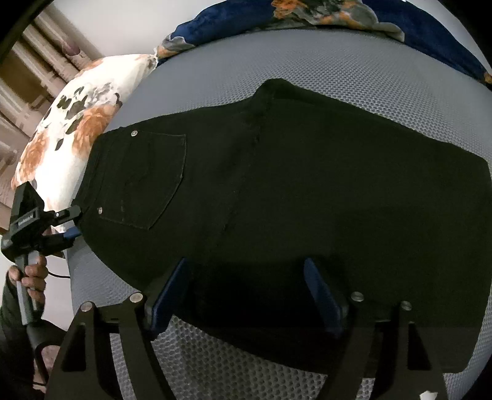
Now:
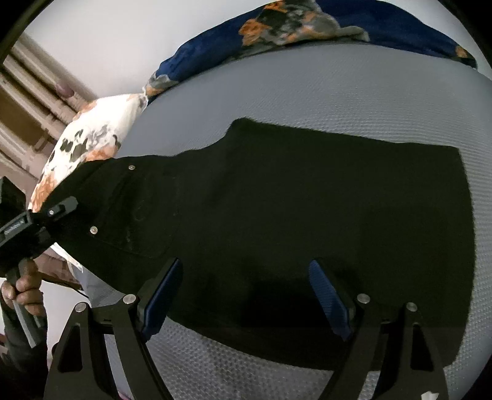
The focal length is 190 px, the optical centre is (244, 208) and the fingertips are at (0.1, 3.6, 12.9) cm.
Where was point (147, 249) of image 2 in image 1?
[141, 218]
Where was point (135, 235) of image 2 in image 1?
[128, 203]
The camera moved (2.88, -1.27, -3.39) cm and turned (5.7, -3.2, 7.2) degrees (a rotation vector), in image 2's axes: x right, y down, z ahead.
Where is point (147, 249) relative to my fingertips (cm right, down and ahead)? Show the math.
In image 1: (141, 218)
Lens distortion: too large to triangulate
Depth by eye ≈ 19.6 cm
Right of the camera ≈ -11.3 cm
Down from the camera ≈ 4.8 cm
Offset = (right, down, depth) - fingertips = (-11.3, 4.8, 19.6) - (0.1, 3.6, 12.9) = (-11.4, 1.2, 6.7) cm
Between the fingers? no
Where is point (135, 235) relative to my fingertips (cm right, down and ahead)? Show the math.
In image 1: (128, 203)
Lens distortion: too large to triangulate
Depth by eye ≈ 20.5 cm
Right of the camera ≈ -13.5 cm
Down from the camera ≈ 3.4 cm
Offset = (right, down, depth) - fingertips = (-13.5, 3.4, 20.5) - (0.1, 3.6, 12.9) = (-13.6, -0.2, 7.6) cm
Between the fingers? no
